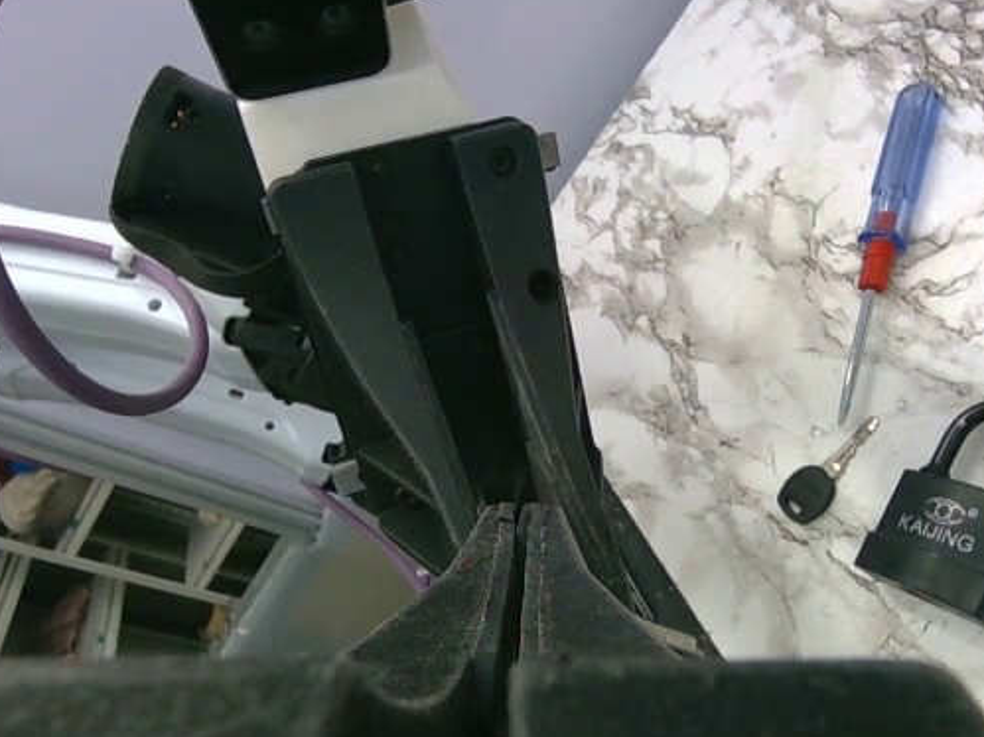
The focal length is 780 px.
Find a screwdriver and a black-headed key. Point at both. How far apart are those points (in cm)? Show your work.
Screwdriver: pixel (917, 109), depth ≈ 40.1 cm
Black-headed key: pixel (807, 493), depth ≈ 37.8 cm
Difference in the image plane ≈ 20.9 cm
Depth difference = 40.1 − 37.8 = 2.3 cm
Distance = √(difference in the image plane² + depth difference²) = √(20.9² + 2.3²) = 21.0 cm
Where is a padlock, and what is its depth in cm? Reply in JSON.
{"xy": [953, 538], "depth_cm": 29.5}
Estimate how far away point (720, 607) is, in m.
0.400
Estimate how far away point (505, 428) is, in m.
0.201
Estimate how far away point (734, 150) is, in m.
0.534
